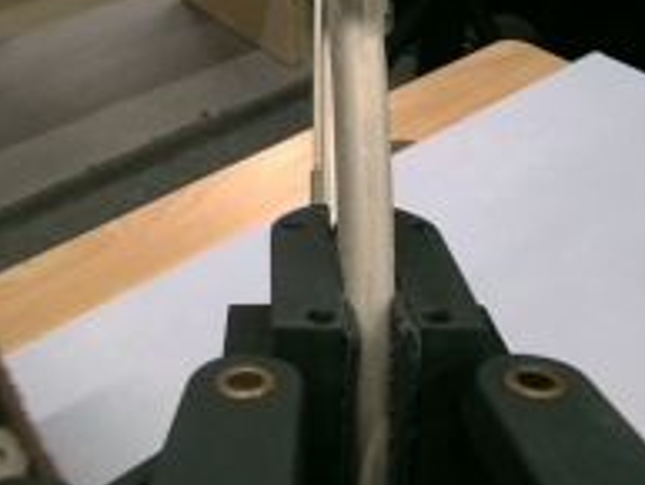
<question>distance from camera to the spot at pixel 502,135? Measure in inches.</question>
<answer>Around 25.0 inches</answer>
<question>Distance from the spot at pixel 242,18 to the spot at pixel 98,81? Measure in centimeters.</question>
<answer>Around 44.0 centimeters</answer>
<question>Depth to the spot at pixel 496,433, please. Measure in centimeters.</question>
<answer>Around 6.8 centimeters</answer>
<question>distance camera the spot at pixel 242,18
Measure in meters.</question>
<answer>Around 2.001 meters</answer>
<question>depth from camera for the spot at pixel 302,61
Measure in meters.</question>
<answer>Around 1.925 meters</answer>
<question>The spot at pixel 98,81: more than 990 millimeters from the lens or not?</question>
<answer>Yes</answer>
